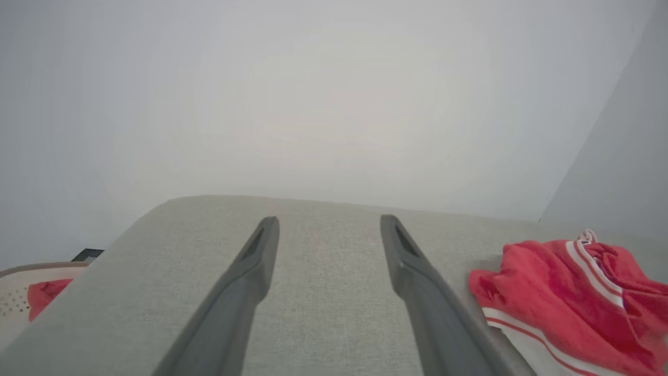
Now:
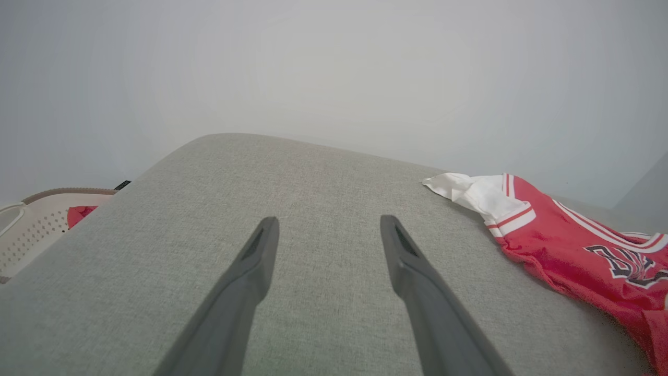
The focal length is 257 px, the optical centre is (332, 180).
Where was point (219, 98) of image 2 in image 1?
[179, 165]
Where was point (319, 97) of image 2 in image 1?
[273, 156]
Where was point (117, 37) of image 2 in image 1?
[77, 118]
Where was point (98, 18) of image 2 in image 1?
[57, 102]
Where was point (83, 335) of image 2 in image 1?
out of view
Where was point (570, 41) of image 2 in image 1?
[470, 93]
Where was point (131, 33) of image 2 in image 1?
[90, 114]
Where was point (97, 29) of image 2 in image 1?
[56, 112]
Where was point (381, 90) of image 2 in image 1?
[327, 145]
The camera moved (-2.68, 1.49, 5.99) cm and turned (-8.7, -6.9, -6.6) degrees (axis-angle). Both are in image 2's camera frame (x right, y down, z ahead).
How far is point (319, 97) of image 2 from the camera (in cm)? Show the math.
In image 1: (273, 156)
Lens distortion: small
Corrected for the turn = (273, 156) rotated by (8.7, 6.9, 6.6) degrees = (309, 112)
Shift in y = 112 − 97 = 15 px
Pixels from centre = 112 − 180 = -68 px
Depth = (focal length × move down − pixels from centre × move ahead) / shift = (257 × 1.49 − (-68) × 5.99) / 15 = (382.93 − (-407.32)) / 15 = 790.25 / 15 = 52.7 cm
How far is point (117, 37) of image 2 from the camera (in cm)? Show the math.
In image 1: (77, 118)
Lens distortion: too large to triangulate
Estimated depth ≈ 48.1 cm
